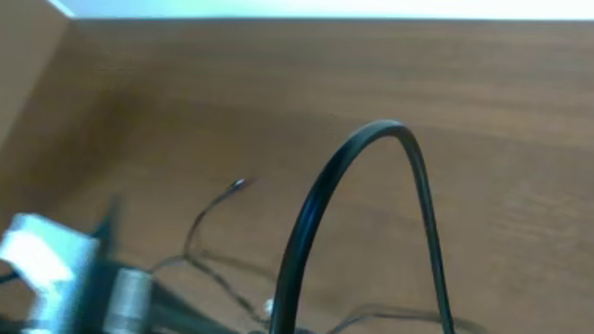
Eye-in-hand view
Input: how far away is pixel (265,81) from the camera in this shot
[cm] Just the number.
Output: 72.0
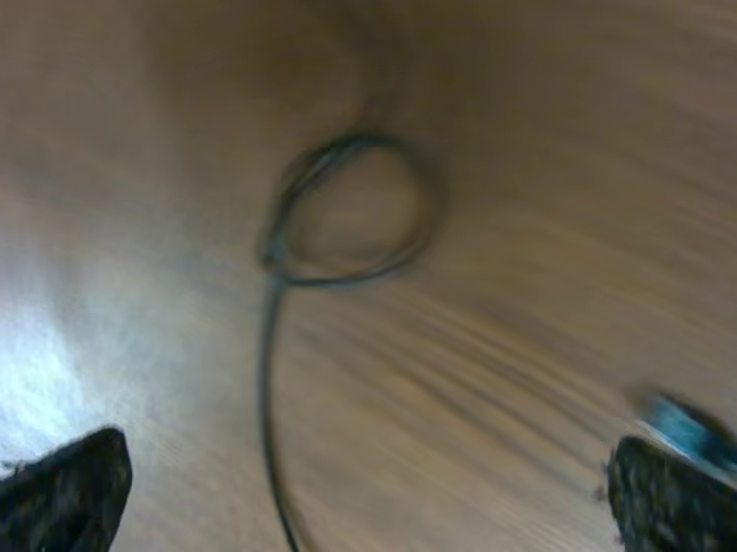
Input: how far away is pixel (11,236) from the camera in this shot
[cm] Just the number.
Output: 23.9
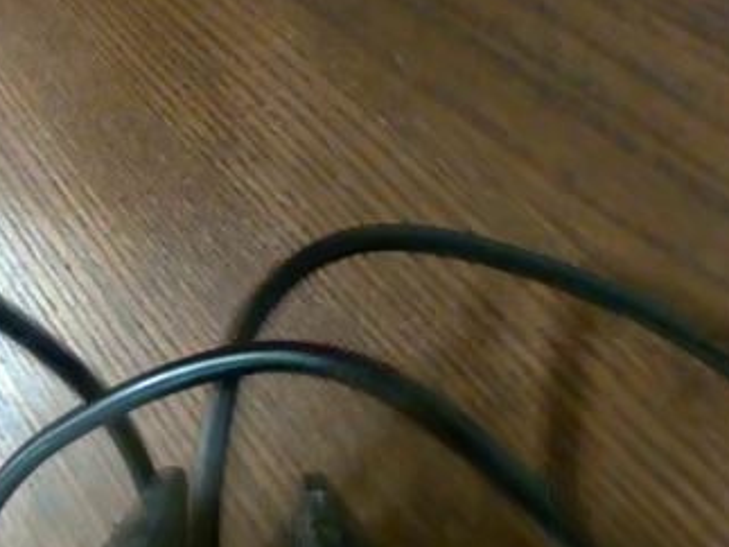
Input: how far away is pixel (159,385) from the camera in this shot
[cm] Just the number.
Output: 12.1
